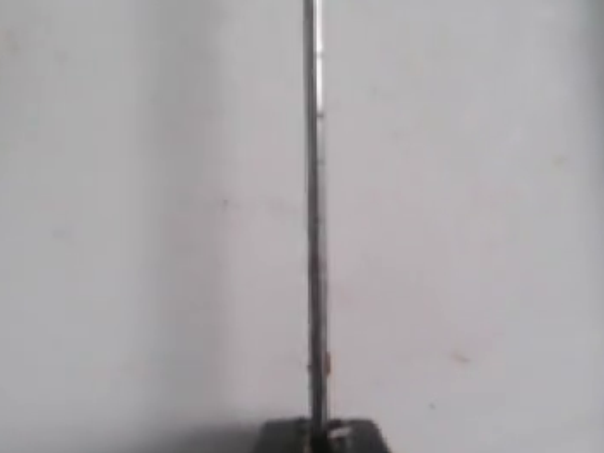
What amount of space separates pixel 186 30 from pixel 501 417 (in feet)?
0.236

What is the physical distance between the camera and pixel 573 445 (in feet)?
0.423

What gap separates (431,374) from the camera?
0.404 feet

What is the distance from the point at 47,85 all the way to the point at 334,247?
1.68 inches

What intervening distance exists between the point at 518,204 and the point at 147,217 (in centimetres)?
5.2

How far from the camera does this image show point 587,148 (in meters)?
0.121

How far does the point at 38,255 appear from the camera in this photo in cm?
11.0

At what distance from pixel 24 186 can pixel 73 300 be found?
1.6 centimetres

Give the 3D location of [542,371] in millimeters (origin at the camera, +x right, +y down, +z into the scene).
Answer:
(36, 22, 126)

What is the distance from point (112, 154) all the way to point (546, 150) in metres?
0.060

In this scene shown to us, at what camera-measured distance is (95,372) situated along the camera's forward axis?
4.49 inches

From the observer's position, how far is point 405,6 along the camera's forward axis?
0.113 m

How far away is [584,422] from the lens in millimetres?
129

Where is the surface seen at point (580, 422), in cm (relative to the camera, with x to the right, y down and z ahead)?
(4.3, 3.0, 12.9)

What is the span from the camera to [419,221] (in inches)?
4.67

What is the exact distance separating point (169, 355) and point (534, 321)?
0.175 ft

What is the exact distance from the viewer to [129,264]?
11.2 cm

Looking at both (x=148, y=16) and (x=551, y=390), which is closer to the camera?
(x=148, y=16)

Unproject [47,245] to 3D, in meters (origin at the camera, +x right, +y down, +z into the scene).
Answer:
(-0.033, 0.002, 0.110)
